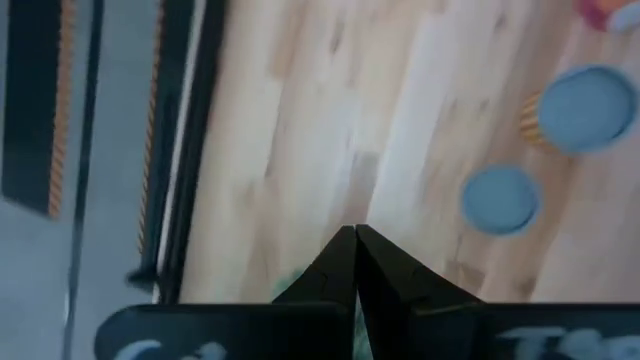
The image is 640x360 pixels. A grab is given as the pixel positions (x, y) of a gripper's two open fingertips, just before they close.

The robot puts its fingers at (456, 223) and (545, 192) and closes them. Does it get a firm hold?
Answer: Yes

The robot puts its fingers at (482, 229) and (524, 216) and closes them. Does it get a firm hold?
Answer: No

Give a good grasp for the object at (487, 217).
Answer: [[465, 231], [527, 162]]

